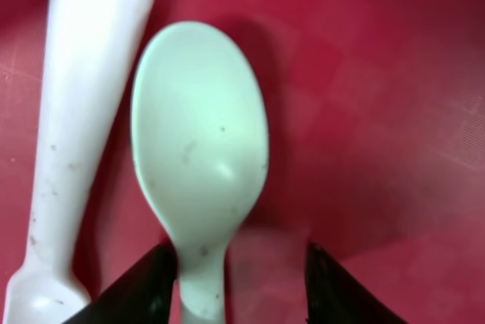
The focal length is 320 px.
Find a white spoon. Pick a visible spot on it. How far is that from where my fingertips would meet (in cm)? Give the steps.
Where the fingertips would meet: pixel (237, 261), depth ≈ 9.5 cm
White spoon: pixel (198, 128), depth ≈ 7.3 cm
Ahead = object depth - fingertip depth = 7.3 - 9.5 = -2.2 cm
Right of the fingertips ≈ -0.9 cm
Down from the fingertips ≈ -3.8 cm
Straight-line distance = √(ahead² + right² + down²) = √((-2.2)² + (-0.9)² + (-3.8)²) = 4.5 cm
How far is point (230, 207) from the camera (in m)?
0.08
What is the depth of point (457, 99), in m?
0.08
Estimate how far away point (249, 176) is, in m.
0.08
